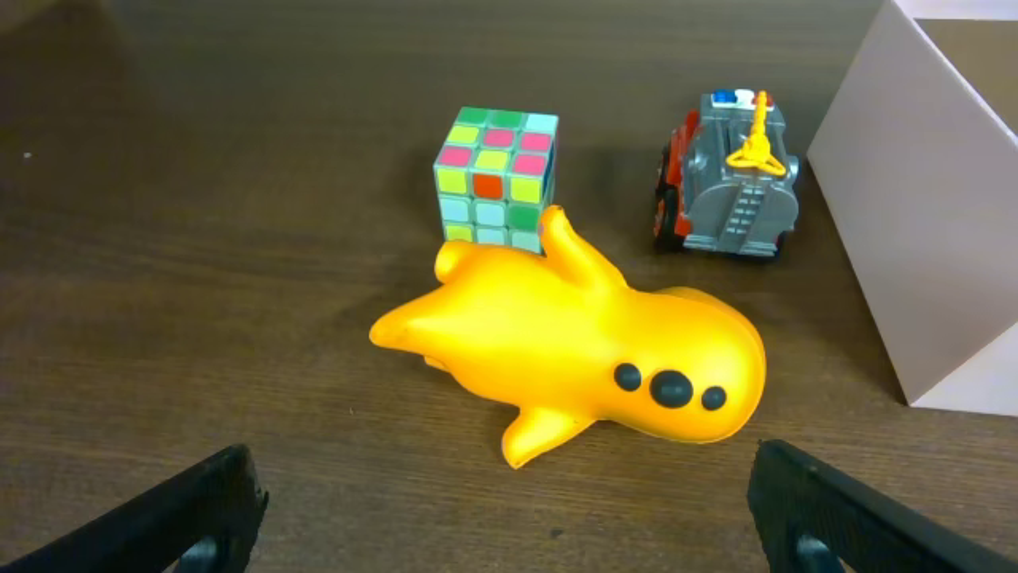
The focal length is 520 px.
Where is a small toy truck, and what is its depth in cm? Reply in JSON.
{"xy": [726, 175], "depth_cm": 22.7}
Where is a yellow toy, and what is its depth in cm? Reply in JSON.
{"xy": [581, 349], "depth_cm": 18.7}
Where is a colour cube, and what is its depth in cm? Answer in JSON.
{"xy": [497, 156], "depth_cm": 25.9}
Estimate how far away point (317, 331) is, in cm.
26.0
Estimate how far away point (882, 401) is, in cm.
22.9
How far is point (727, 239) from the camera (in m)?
0.249
